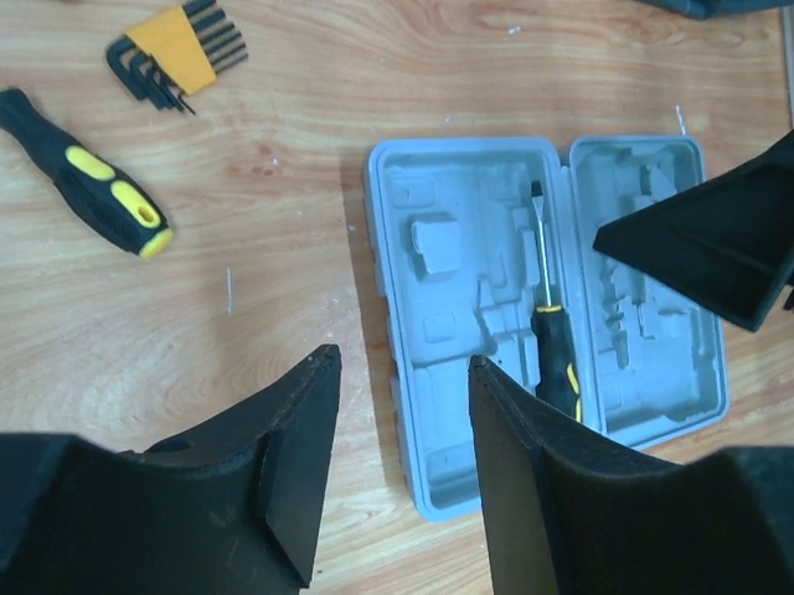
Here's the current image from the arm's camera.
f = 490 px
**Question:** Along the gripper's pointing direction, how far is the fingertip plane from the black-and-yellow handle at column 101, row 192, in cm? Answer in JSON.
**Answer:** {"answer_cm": 7.3}

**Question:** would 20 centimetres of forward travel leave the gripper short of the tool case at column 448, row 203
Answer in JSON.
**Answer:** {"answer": false}

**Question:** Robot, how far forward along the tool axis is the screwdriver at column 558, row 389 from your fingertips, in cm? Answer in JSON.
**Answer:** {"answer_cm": 6.1}

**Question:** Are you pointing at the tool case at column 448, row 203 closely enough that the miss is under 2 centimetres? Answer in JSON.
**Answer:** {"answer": false}

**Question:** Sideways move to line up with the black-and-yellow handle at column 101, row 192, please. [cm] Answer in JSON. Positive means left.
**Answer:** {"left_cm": 12.3}

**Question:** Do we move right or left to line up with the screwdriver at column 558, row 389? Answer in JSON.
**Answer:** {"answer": "right"}

